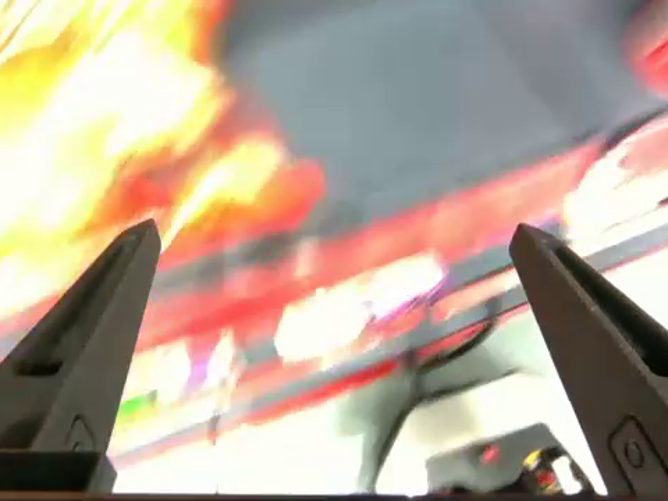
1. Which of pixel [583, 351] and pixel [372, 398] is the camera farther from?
Pixel [372, 398]
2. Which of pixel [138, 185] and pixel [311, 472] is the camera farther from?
Pixel [311, 472]
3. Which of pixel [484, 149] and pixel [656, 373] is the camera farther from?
Pixel [484, 149]
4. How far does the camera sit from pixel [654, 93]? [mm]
263 mm
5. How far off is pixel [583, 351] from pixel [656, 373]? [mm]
13 mm
